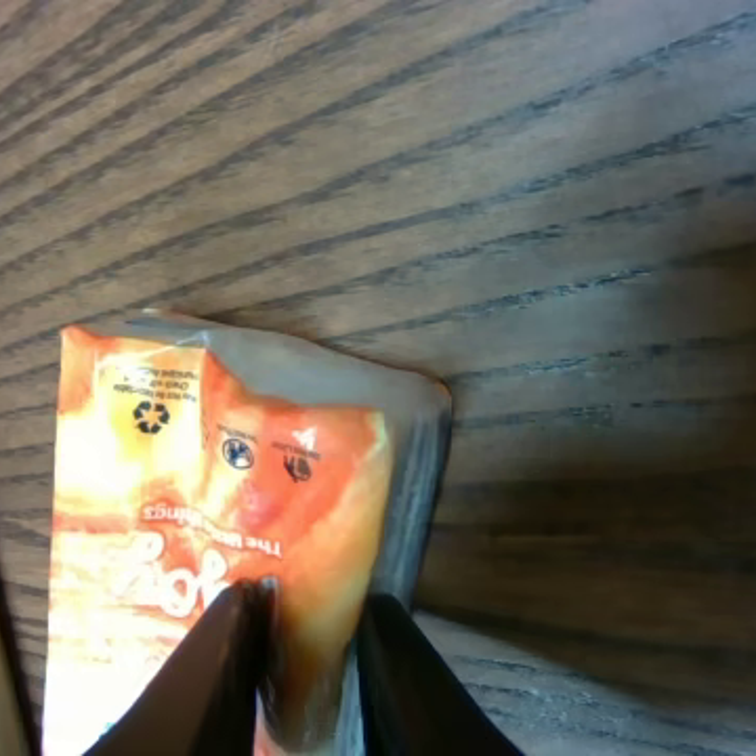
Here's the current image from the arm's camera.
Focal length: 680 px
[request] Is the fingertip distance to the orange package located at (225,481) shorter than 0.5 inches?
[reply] No.
